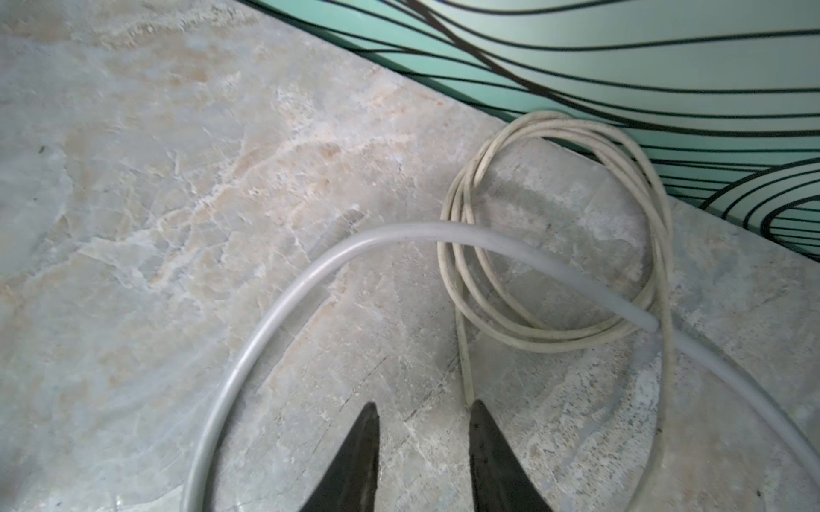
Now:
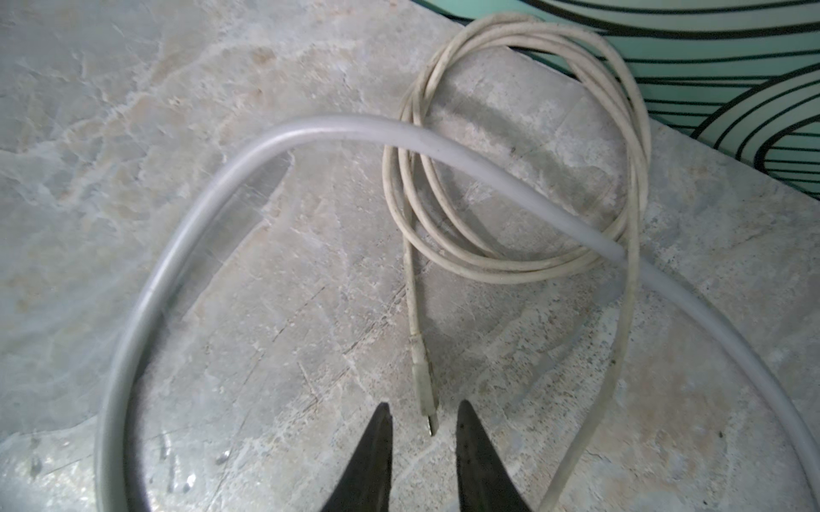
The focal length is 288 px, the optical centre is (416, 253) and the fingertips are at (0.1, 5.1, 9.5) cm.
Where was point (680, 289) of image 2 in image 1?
[707, 351]
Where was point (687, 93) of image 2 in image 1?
[696, 173]
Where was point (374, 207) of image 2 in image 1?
[428, 281]
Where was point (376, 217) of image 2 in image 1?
[430, 291]
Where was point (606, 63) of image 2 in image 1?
[624, 149]
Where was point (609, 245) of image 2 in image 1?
[643, 316]
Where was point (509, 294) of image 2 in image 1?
[553, 360]
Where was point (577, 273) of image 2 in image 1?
[614, 340]
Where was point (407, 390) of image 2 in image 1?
[463, 456]
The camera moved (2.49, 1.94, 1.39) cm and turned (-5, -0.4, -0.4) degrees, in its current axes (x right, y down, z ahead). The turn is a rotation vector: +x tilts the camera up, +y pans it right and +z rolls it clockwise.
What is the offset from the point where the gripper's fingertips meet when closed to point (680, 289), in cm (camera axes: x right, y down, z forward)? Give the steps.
Match in image 1: (707, 351)
Lens distortion: small, but non-square pixels can throw off triangulation
Depth by eye ≈ 13.0 cm
Right of the camera = (x − centre x) × depth ÷ focal length = (680 − 416) × 13.0 ÷ 288 = 11.9 cm
Down from the camera = (y − centre y) × depth ÷ focal length = (289 − 253) × 13.0 ÷ 288 = 1.6 cm
From the fingertips = (right, down, depth) − fingertips = (11.9, 1.6, 13.0) − (0.1, 5.1, 9.5) = (11.8, -3.5, 3.5) cm
Is that point where the fingertips would close? no
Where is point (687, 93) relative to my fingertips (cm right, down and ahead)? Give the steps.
Match in image 1: (696, 173)
Lens distortion: small
With the camera's turn undone = (696, 173) rotated by (5, 0.4, 0.4) degrees = (709, 147)
Shift in y = 147 − 93 = 54 px
Pixels from centre = 147 − 253 = -106 px
Depth = (focal length × move down − pixels from centre × move ahead) ÷ shift = (288 × 1.94 − (-106) × 1.39) ÷ 54 = (558.72 − (-147.34)) ÷ 54 = 706.06 ÷ 54 = 13.1 cm
Right of the camera ≈ 12.3 cm
Down from the camera ≈ -6.8 cm
From the fingertips = (right, down, depth) − fingertips = (12.3, -6.8, 13.1) − (0.1, 5.1, 9.5) = (12.2, -11.9, 3.6) cm
Is that point where the fingertips would close? no
